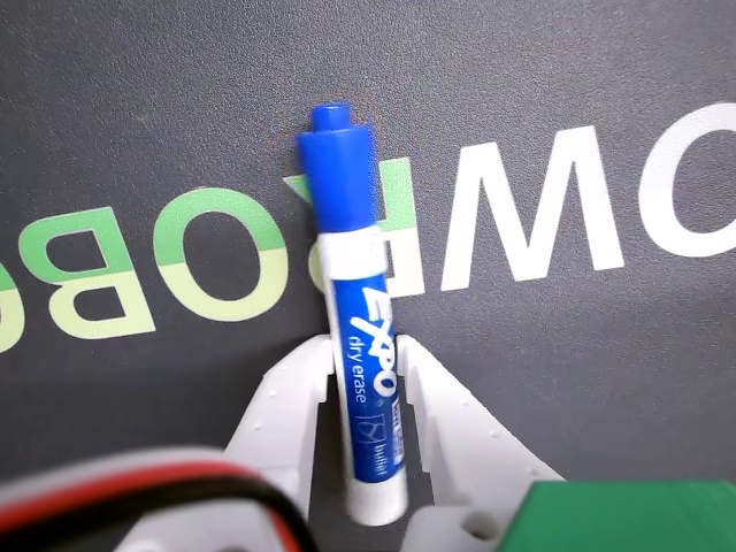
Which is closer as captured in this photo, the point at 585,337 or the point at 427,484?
the point at 585,337

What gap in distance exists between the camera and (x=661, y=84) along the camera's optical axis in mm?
96

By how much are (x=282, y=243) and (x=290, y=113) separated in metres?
0.034

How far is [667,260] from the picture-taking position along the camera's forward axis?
11.1 centimetres

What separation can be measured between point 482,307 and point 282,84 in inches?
3.20

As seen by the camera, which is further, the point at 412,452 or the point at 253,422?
the point at 412,452

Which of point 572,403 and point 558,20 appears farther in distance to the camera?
point 572,403

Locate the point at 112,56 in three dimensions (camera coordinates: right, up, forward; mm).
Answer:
(-63, 56, 99)

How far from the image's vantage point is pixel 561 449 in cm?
13.4

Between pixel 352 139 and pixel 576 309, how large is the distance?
3.16 inches

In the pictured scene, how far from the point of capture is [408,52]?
3.79 inches

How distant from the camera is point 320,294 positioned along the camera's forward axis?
4.67 inches

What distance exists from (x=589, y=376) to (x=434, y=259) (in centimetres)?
6.2

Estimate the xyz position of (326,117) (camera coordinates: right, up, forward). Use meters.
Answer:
(-0.009, 0.039, 0.095)

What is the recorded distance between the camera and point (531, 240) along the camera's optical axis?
111 millimetres

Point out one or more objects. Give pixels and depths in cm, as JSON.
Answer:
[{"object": "blue marker", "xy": [359, 334], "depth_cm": 10.8}]

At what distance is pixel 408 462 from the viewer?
0.455ft

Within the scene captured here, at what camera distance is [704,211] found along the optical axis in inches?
4.18
